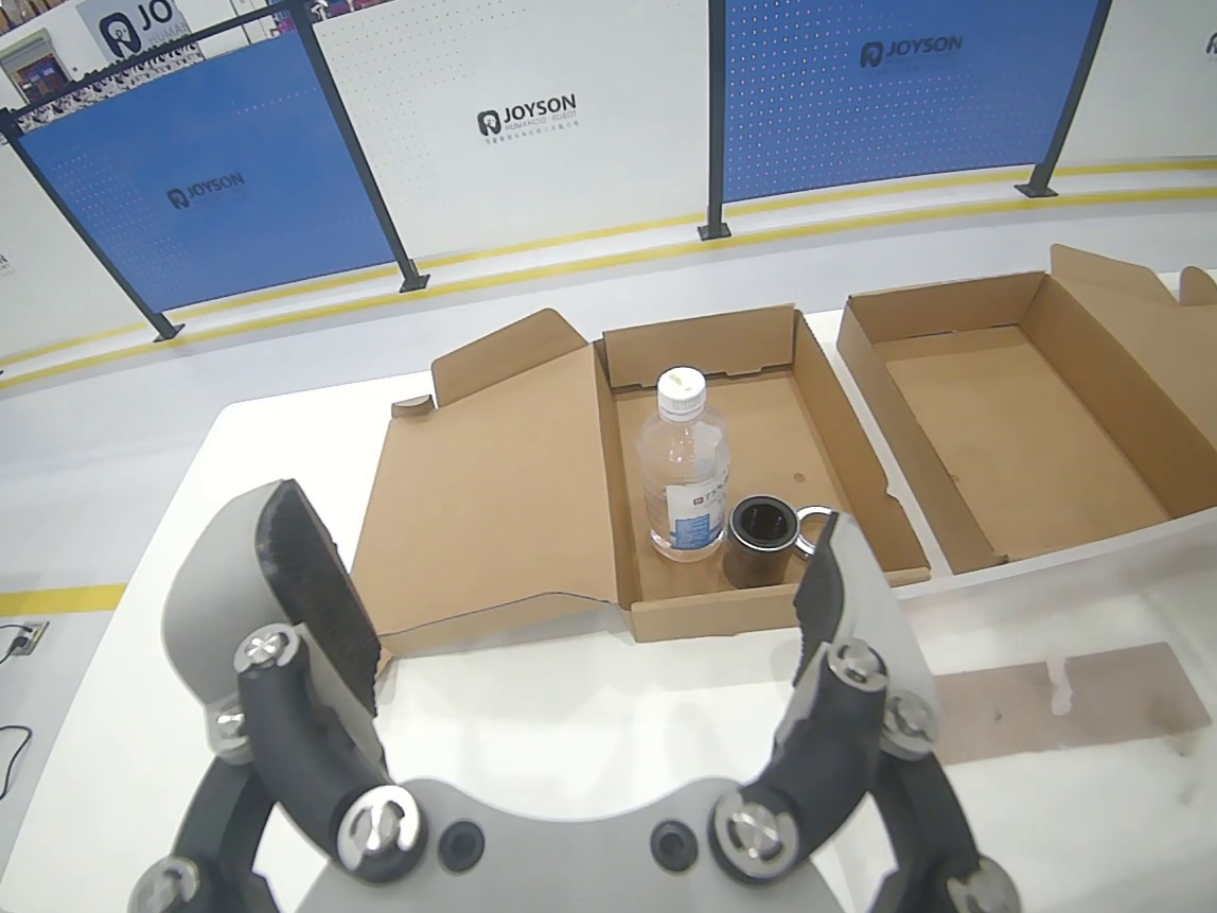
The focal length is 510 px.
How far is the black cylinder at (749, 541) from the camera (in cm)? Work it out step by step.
Real size ≈ 4.6 cm
Opposite edges: (725, 537), (791, 549)
Size in the image = √((791 - 725)² + (549 - 537)²) = 67 px
Depth = focal length × real size / size in the image = 510 × 4.6 / 67 = 35.0 cm
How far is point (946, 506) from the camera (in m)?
0.391
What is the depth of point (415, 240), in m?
2.438
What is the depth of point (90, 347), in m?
2.827
